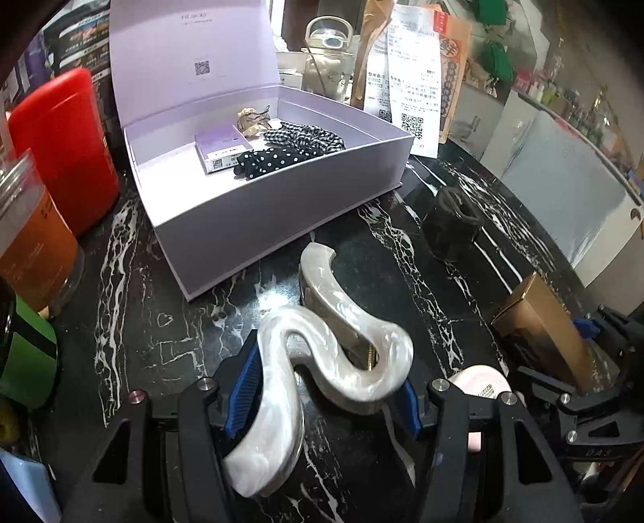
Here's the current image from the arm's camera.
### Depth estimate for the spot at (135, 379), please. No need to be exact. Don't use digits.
four inches

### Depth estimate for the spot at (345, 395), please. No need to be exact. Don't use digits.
three inches

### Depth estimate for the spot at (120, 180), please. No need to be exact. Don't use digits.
eight inches

